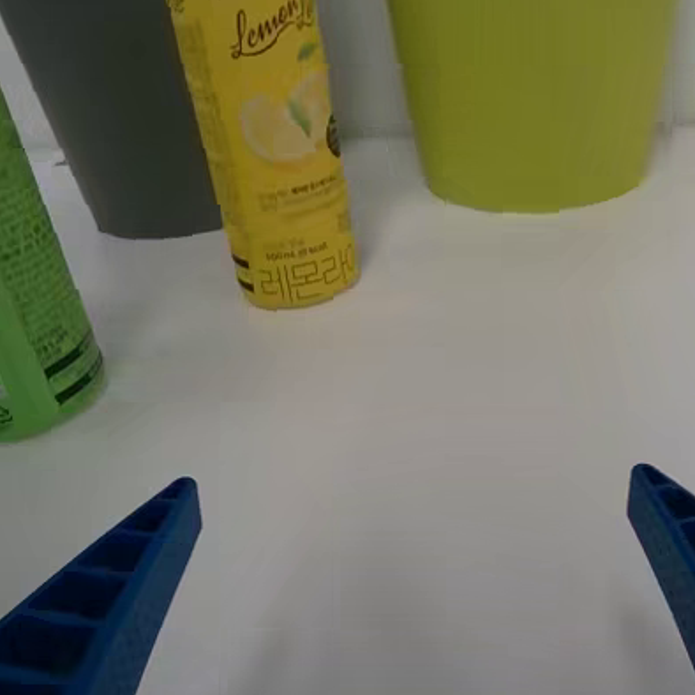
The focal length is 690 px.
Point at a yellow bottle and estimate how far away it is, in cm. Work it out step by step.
Position in the image: (242, 13)
Edges: (188, 83), (323, 56)
Apparent span = sqrt((323 - 188)**2 + (83 - 56)**2) = 138 px
Real span ~ 6.1 cm
Distance = focal length * real span / apparent span = 690 * 6.1 / 138 = 30.5 cm
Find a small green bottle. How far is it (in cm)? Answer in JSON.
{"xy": [46, 353], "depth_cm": 27.0}
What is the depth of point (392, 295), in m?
0.35
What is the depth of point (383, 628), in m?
0.19
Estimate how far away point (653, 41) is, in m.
0.40
